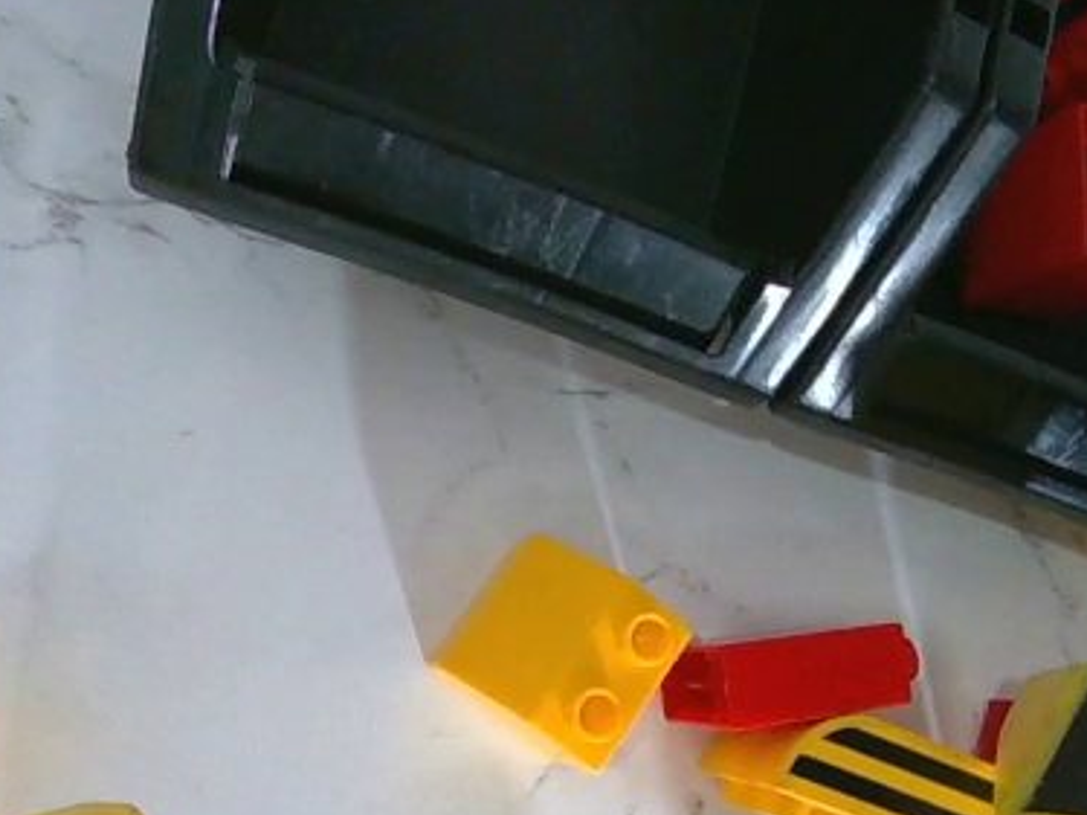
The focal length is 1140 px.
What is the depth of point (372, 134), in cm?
18.2
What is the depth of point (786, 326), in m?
0.203
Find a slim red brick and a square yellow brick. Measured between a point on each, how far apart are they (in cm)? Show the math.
Slim red brick: pixel (789, 677), depth ≈ 20.7 cm
Square yellow brick: pixel (563, 648), depth ≈ 19.9 cm
Gap across the image ≈ 4.2 cm
Depth gap = 20.7 - 19.9 = 0.8 cm
Straight-line distance = √(gap across the image² + depth gap²) = √(4.2² + 0.8²) = 4.3 cm
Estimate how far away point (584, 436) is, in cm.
23.4
